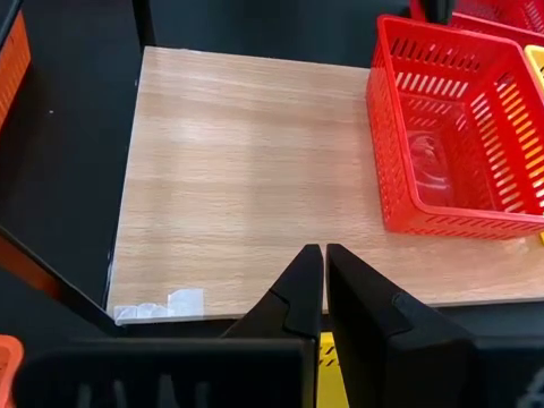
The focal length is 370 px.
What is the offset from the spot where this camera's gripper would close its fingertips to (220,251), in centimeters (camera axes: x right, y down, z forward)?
(-4.6, 0.9, 10.7)

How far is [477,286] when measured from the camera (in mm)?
229

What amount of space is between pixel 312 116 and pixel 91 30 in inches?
8.94

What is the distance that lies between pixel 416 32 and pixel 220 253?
20.0cm

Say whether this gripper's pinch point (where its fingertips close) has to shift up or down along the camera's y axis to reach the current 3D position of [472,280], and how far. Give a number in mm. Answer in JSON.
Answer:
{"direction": "down", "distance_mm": 31}

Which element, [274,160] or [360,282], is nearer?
[360,282]

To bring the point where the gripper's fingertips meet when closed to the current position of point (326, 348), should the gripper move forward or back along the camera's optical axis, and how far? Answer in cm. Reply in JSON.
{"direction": "forward", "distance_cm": 8.7}

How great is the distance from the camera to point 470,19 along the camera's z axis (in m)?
0.35

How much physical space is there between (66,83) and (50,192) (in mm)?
104

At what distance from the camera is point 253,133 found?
259 millimetres

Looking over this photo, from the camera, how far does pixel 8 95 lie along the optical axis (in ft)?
0.93

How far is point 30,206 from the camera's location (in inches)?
10.00

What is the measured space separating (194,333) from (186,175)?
96 millimetres

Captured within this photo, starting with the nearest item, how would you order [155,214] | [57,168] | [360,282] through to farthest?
[360,282], [155,214], [57,168]

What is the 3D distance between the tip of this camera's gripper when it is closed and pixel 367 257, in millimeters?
127

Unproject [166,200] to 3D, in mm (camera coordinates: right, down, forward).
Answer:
(-63, -2, 225)

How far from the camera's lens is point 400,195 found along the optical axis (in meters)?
0.21

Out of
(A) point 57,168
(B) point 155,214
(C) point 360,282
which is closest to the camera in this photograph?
(C) point 360,282

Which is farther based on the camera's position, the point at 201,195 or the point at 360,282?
the point at 201,195

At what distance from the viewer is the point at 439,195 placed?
265 millimetres

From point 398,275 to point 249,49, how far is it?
26.1cm

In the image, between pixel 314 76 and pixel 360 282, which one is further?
pixel 314 76

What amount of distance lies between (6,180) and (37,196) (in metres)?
0.03

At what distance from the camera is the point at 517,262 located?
242 mm

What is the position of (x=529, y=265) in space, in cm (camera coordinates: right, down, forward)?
(17.9, 4.3, 24.2)

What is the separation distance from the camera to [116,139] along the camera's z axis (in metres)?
0.29

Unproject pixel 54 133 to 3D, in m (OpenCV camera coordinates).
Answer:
(-0.162, -0.053, 0.285)
